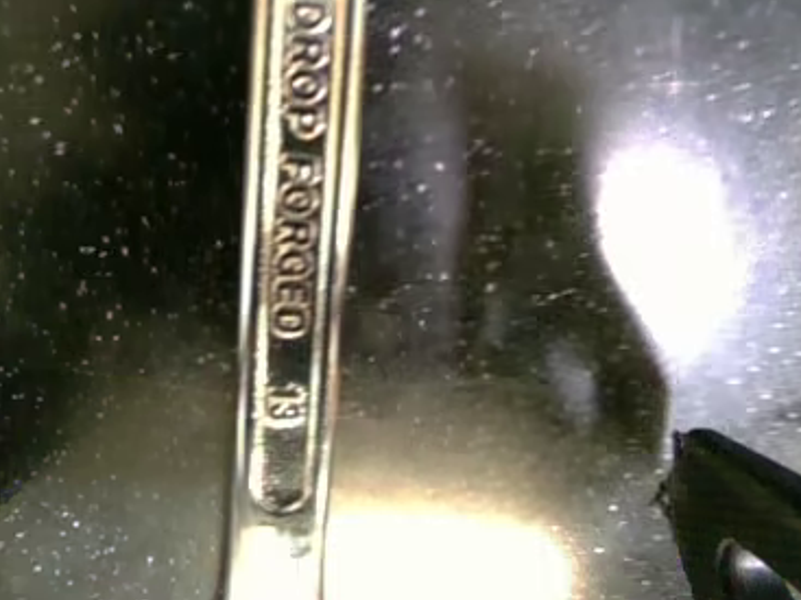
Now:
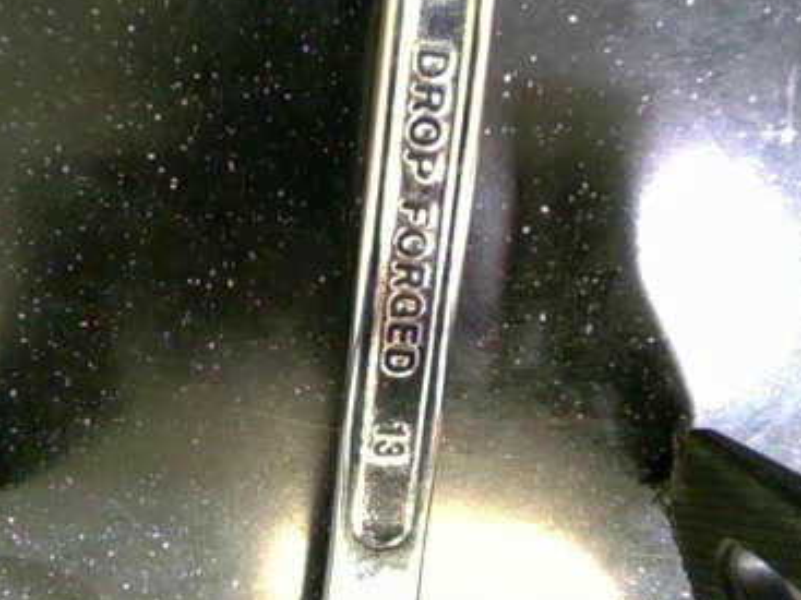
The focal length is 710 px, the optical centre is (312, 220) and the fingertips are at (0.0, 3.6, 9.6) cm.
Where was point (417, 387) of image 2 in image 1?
[309, 347]
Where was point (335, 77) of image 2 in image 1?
[221, 35]
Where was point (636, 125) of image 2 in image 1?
[526, 79]
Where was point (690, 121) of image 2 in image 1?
[579, 73]
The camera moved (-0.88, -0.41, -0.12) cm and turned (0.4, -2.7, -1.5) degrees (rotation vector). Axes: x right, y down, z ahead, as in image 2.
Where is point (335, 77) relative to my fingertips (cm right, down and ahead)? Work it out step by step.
Match in image 1: (221, 35)
Lens distortion: small
With the camera's turn undone = (221, 35) rotated by (-0.4, 2.7, 1.5) degrees = (260, 39)
Parallax in x = 260 - 335 = -75 px
Pixels from centre = 260 - 312 = -52 px
Depth = (focal length × move right - pixels from centre × move ahead) / parallax = (710 × (-0.88) - (-52) × (-0.12)) / (-75) = (-624.8 - 6.24) / (-75) = -631.04 / (-75) = 8.4 cm
Right of the camera = (x - centre x) × depth / focal length = (335 - 312) × 8.4 / 710 = 0.3 cm
Down from the camera = (y - centre y) × depth / focal length = (77 - 220) × 8.4 / 710 = -1.7 cm
From the fingertips = (right, down, depth) - fingertips = (0.3, -1.7, 8.4) - (0.0, 3.6, 9.6) = (0.3, -5.3, -1.2) cm
Between the fingers? no
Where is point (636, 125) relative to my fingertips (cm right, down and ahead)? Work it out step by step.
Match in image 1: (526, 79)
Lens distortion: small
With the camera's turn undone = (526, 79) rotated by (-0.4, 2.7, 1.5) degrees = (566, 88)
Parallax in x = 566 - 636 = -70 px
Pixels from centre = 566 - 312 = 254 px
Depth = (focal length × move right - pixels from centre × move ahead) / parallax = (710 × (-0.88) - 254 × (-0.12)) / (-70) = (-624.8 - (-30.48)) / (-70) = -594.32 / (-70) = 8.5 cm
Right of the camera = (x - centre x) × depth / focal length = (636 - 312) × 8.5 / 710 = 3.9 cm
Down from the camera = (y - centre y) × depth / focal length = (125 - 220) × 8.5 / 710 = -1.1 cm
From the fingertips = (right, down, depth) - fingertips = (3.9, -1.1, 8.5) - (0.0, 3.6, 9.6) = (3.9, -4.7, -1.1) cm
Between the fingers? no
